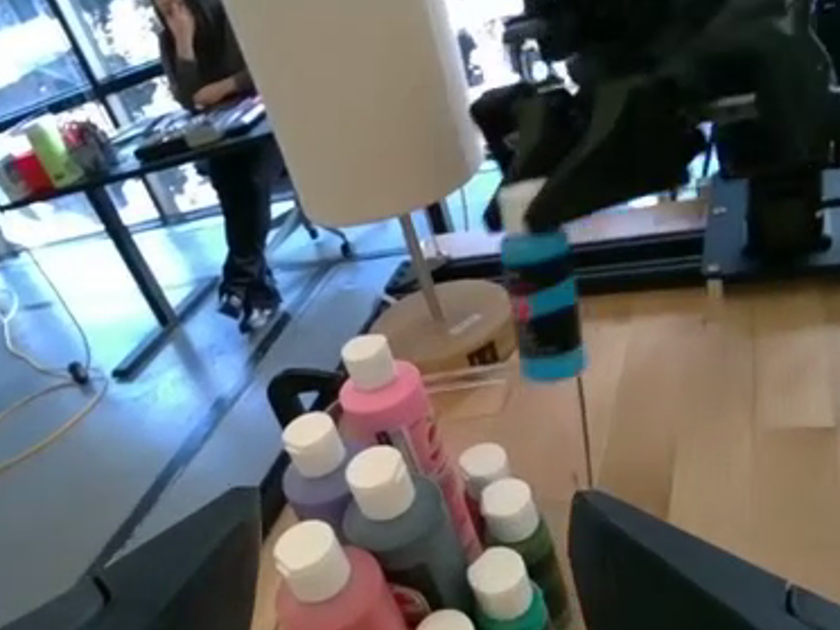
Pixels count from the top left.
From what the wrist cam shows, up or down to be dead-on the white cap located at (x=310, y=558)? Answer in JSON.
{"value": "down"}
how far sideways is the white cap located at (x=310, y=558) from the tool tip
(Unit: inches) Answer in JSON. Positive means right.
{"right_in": -1.0}
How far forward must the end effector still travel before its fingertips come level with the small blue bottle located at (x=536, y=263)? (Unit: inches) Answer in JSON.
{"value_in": 10.1}
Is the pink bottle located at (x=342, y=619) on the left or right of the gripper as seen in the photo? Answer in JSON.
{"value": "left"}
